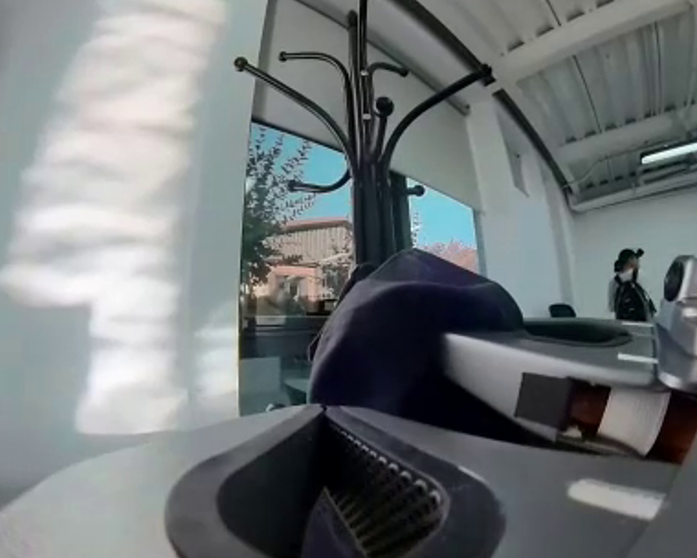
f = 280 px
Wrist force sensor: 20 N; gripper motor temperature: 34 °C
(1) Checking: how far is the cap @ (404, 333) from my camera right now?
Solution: Its depth is about 134 mm.
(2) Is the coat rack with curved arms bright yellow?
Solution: No, the coat rack is black.
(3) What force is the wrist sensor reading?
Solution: 20 N
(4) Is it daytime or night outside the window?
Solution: Daytime
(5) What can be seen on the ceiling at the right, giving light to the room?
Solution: A long, narrow light fixture
